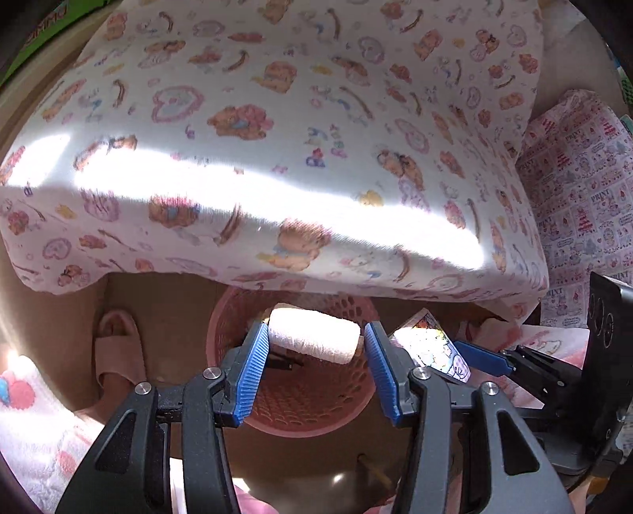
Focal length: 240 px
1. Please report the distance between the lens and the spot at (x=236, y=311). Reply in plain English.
The spot at (x=236, y=311) appears at a camera distance of 14.3 inches.
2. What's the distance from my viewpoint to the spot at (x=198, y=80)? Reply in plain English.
The range from the camera to the spot at (x=198, y=80) is 4.3 inches.
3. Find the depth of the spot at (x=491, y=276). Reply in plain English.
From the viewpoint of this photo, the spot at (x=491, y=276) is 6.3 inches away.
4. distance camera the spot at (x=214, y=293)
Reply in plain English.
As far as I can tell, the spot at (x=214, y=293) is 19.2 inches from the camera.
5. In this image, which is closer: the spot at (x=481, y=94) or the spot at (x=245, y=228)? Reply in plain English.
Between the spot at (x=481, y=94) and the spot at (x=245, y=228), the one closer to the camera is the spot at (x=245, y=228).
